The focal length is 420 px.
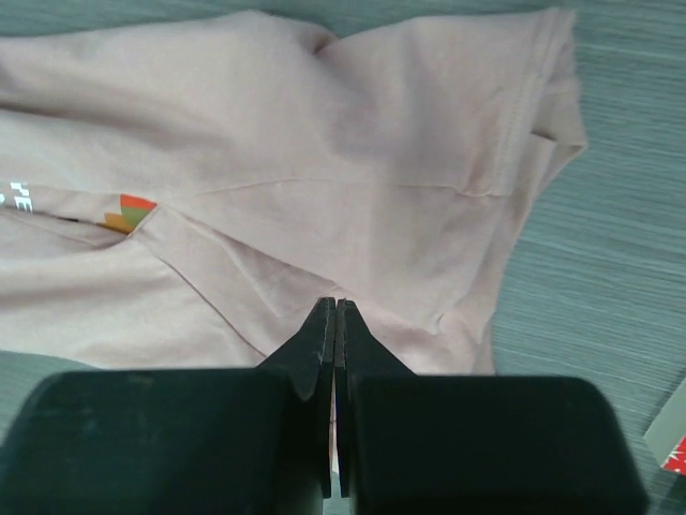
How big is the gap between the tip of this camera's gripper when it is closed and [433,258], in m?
0.056

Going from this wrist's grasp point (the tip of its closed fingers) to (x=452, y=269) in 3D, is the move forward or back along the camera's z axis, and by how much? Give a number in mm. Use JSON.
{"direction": "forward", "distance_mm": 32}

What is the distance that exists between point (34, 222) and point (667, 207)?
0.360 meters

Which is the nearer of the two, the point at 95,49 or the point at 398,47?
the point at 398,47

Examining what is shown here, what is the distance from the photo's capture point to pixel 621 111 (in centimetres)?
18.9

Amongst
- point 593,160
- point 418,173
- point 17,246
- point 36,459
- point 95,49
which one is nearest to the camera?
point 36,459

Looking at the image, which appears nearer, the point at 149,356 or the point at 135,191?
the point at 135,191

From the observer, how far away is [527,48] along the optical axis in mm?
163

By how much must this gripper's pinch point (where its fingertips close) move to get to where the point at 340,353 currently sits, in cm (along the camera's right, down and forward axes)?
(0.2, 0.3, -5.6)

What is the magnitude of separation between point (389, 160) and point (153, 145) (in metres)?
0.123

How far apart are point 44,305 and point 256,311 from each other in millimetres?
157

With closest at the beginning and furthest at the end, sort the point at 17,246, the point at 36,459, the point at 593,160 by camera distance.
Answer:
1. the point at 36,459
2. the point at 593,160
3. the point at 17,246

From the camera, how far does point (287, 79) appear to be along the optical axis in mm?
182

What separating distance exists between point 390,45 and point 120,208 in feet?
0.607

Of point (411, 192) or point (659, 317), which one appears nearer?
point (411, 192)

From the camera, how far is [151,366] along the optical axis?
28.5 cm

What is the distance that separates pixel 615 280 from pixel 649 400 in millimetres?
75

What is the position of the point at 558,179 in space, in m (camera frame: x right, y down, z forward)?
(0.105, -0.038, 0.204)

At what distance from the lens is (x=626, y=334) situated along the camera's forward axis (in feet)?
0.723

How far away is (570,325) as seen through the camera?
0.225m

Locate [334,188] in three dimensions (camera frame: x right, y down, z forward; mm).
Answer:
(-4, -31, 193)

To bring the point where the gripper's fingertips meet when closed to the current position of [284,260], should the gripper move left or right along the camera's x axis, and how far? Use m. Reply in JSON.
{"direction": "left", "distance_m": 0.030}

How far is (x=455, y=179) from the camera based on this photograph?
17.3 centimetres

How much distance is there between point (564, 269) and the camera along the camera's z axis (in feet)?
0.711

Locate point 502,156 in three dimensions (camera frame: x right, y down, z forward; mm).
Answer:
(65, -41, 172)

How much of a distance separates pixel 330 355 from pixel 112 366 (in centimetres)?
27.0

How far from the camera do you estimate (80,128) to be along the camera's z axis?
216 millimetres
